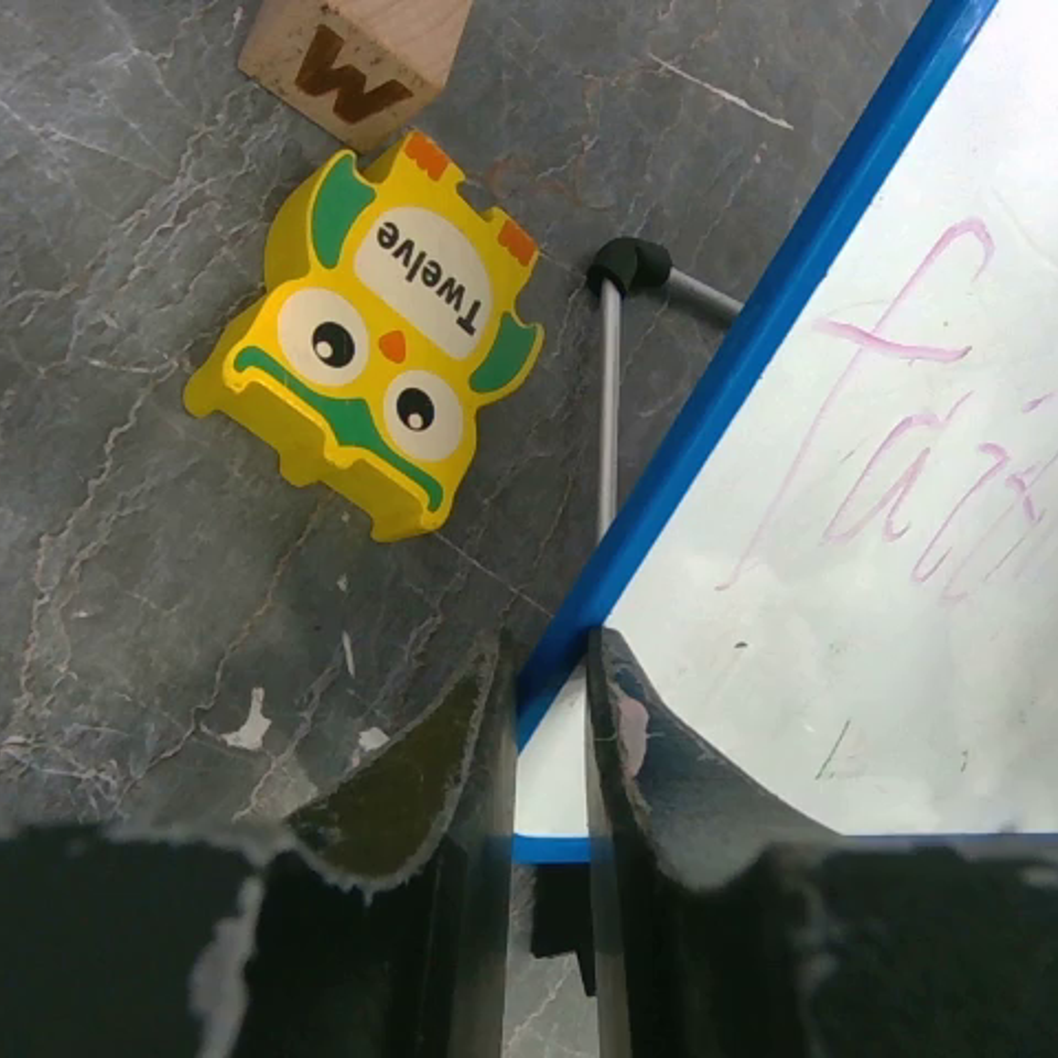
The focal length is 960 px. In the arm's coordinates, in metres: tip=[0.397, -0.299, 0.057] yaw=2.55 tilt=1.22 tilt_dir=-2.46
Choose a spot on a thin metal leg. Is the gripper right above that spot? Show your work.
Thin metal leg: at (679, 285)
Where the gripper would land: (400, 672)
Error right in the image: about 0.080 m
Error up in the image: about 0.107 m
Image right, in the arm's axes = (cos(yaw), sin(yaw)) = (cos(2.55), sin(2.55)) = (-0.830, 0.558)
Image up, in the arm's axes = (-sin(yaw), cos(yaw)) = (-0.558, -0.830)
Move = error right * image right + error up * image up = 0.080 * (-0.830, 0.558) + 0.107 * (-0.558, -0.830) = (-0.126, -0.044) m
New position = tip + move = (0.397, -0.299) + (-0.126, -0.044) = (0.271, -0.343) m
Length of the move = sqrt((-0.126)^2 + (-0.044)^2) = 0.133 m
Lined up (within 0.02 m)? 0.133 >= 0.02, so no
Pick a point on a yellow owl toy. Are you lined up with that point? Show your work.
Yellow owl toy: at (362, 362)
Where the gripper would land: (400, 672)
Error right in the image: about -0.022 m
Error up in the image: about 0.052 m
Image right, in the arm's axes = (cos(yaw), sin(yaw)) = (cos(2.55), sin(2.55)) = (-0.830, 0.558)
Image up, in the arm's axes = (-sin(yaw), cos(yaw)) = (-0.558, -0.830)
Move = error right * image right + error up * image up = -0.022 * (-0.830, 0.558) + 0.052 * (-0.558, -0.830) = (-0.011, -0.055) m
New position = tip + move = (0.397, -0.299) + (-0.011, -0.055) = (0.386, -0.354) m
Length of the move = sqrt((-0.011)^2 + (-0.055)^2) = 0.056 m
Lined up (within 0.02 m)? 0.056 >= 0.02, so no
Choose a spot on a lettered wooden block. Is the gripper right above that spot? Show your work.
Lettered wooden block: at (355, 56)
Where the gripper would land: (400, 672)
Error right in the image: about -0.029 m
Error up in the image: about 0.106 m
Image right, in the arm's axes = (cos(yaw), sin(yaw)) = (cos(2.55), sin(2.55)) = (-0.830, 0.558)
Image up, in the arm's axes = (-sin(yaw), cos(yaw)) = (-0.558, -0.830)
Move = error right * image right + error up * image up = -0.029 * (-0.830, 0.558) + 0.106 * (-0.558, -0.830) = (-0.035, -0.104) m
New position = tip + move = (0.397, -0.299) + (-0.035, -0.104) = (0.362, -0.403) m
Length of the move = sqrt((-0.035)^2 + (-0.104)^2) = 0.110 m
Lined up (within 0.02 m)? 0.110 >= 0.02, so no
